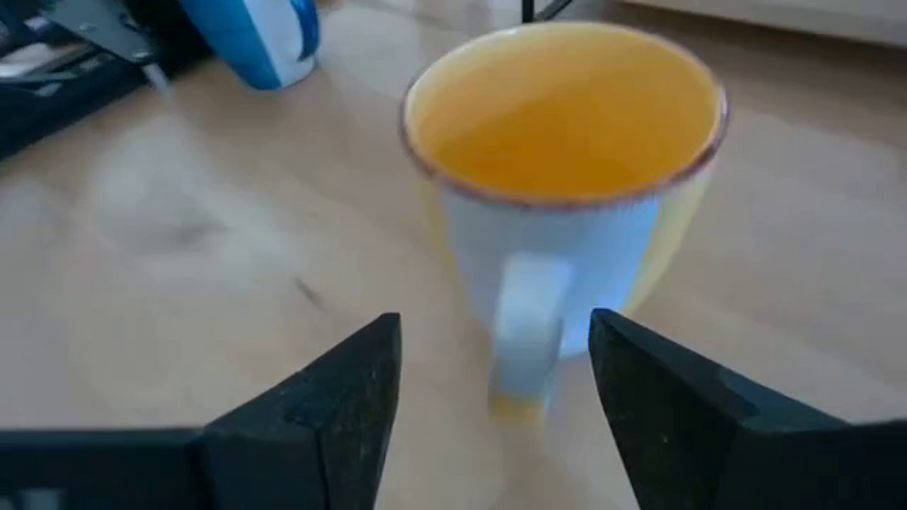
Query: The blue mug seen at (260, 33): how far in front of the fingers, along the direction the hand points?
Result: 0.235 m
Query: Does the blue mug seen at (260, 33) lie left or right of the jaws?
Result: left
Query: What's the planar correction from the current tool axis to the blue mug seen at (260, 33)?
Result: 0.137 m left and 0.087 m up
